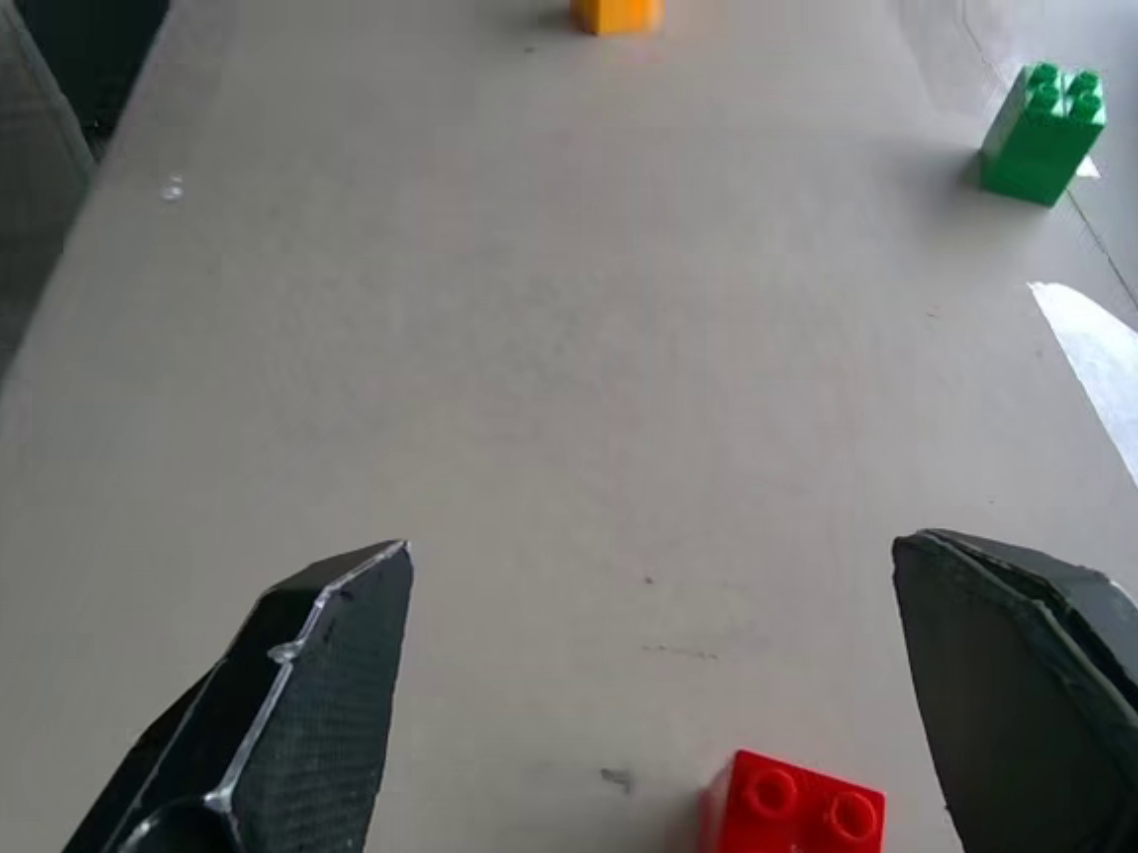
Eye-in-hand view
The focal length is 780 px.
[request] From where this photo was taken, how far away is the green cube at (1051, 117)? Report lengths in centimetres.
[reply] 29.1cm.
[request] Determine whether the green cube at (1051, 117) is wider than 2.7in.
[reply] nope
